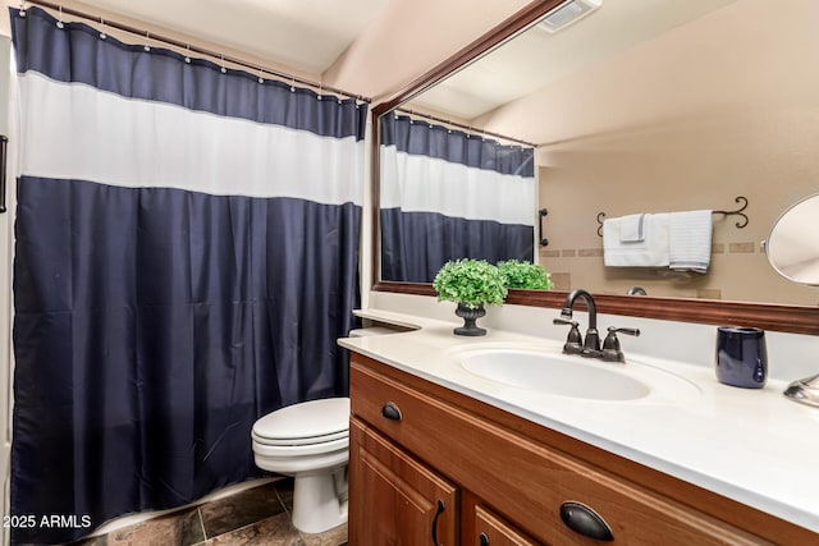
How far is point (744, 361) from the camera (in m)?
0.726
